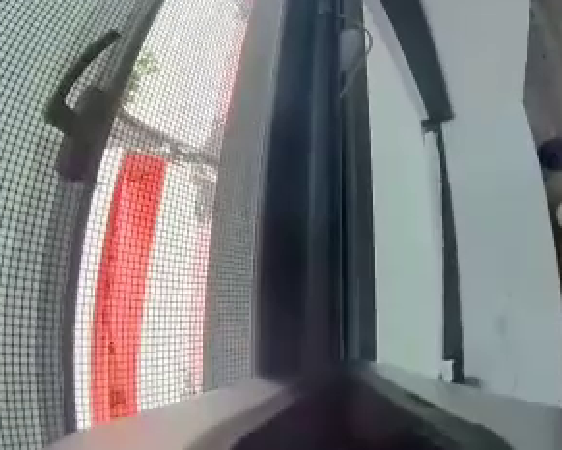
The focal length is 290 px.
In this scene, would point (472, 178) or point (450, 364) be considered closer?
point (450, 364)

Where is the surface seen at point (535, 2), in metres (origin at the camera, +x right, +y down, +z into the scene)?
(1.075, -1.008, 0.775)

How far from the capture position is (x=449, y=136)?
880mm

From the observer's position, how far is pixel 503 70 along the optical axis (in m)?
0.629

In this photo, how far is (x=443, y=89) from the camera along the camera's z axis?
30.00 inches

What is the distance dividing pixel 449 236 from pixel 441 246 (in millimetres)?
41

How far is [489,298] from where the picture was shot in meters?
0.717

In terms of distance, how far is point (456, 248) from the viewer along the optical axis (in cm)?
80.6

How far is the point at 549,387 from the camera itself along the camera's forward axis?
558mm

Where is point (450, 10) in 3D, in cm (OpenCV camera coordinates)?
(37.3, -50.8, 50.5)

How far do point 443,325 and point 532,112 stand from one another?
826 millimetres

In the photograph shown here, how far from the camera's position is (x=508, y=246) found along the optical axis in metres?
0.712

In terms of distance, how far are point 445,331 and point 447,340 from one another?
3.1 centimetres

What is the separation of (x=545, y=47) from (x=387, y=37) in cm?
81.7

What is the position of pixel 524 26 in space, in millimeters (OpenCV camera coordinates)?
(581, -507, 474)

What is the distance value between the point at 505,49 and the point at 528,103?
0.364 meters

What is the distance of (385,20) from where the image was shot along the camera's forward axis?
0.570 meters

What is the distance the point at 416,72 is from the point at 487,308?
2.438ft

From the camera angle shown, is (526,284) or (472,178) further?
(472,178)

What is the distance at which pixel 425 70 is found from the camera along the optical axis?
70.1 centimetres
